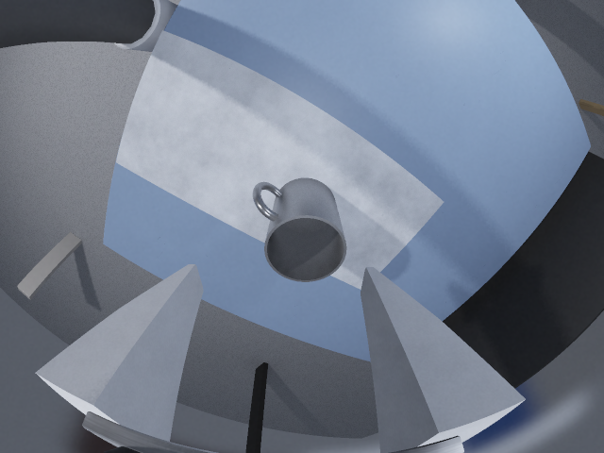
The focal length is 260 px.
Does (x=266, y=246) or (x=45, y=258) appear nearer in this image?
(x=266, y=246)

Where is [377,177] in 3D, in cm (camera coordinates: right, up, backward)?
(10.8, 7.0, -35.3)

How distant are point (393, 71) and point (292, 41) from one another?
0.439ft

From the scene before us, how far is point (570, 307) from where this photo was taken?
0.919 feet

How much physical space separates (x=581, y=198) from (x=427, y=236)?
424 mm

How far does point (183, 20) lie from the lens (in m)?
0.235

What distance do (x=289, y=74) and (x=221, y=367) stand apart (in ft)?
9.271

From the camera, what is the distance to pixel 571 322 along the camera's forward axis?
0.265 m

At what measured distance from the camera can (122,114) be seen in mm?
1098

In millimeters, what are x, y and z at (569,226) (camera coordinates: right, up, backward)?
(586, 1, -341)

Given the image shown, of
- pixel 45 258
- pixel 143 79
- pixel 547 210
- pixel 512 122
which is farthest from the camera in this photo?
pixel 45 258

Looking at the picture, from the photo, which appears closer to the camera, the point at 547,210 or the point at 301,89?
the point at 301,89

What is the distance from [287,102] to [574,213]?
0.636m

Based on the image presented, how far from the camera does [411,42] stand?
0.253 m

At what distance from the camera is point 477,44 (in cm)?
24.0

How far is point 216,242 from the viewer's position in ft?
1.352

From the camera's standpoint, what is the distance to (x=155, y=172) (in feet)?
1.137
